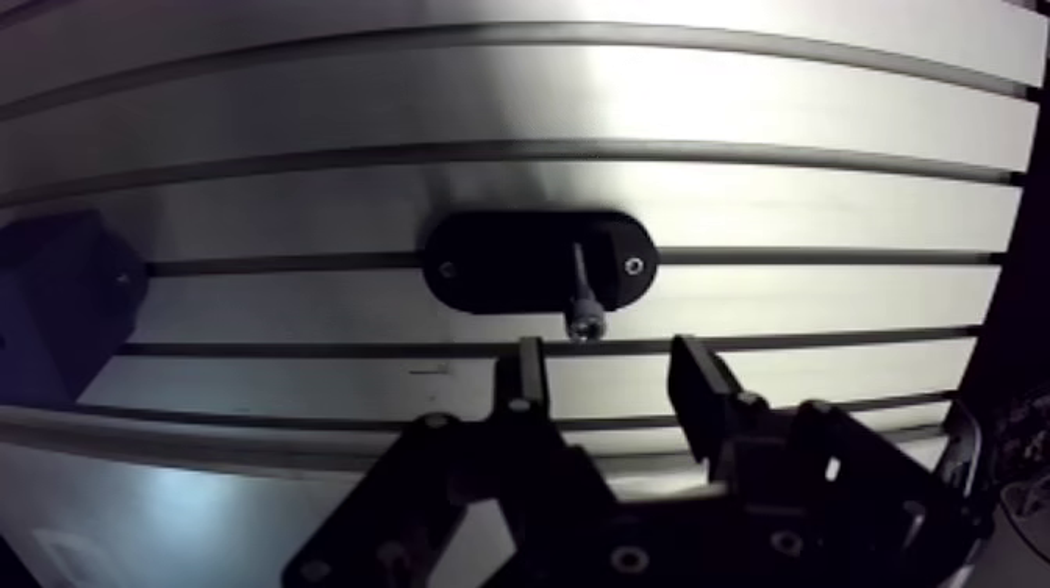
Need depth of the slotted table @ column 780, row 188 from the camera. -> Around 25.1cm
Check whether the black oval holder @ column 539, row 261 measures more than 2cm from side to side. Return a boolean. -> True
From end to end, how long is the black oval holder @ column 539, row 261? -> Around 10.5cm
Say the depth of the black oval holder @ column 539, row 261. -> Around 25.7cm
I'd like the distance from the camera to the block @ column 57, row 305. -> Around 22.5cm
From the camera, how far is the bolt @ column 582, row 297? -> Around 23.2cm
